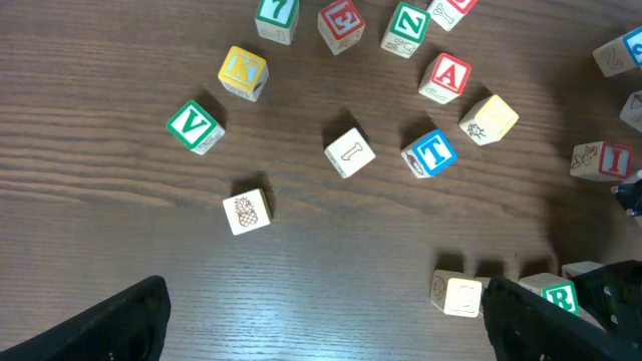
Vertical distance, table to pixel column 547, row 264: 0.0 inches
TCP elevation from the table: 7.8 inches
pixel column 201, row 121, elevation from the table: 1.2 inches
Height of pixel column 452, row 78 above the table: 1.2 inches
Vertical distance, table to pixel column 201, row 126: 1.2 inches
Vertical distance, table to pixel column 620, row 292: 3.3 inches
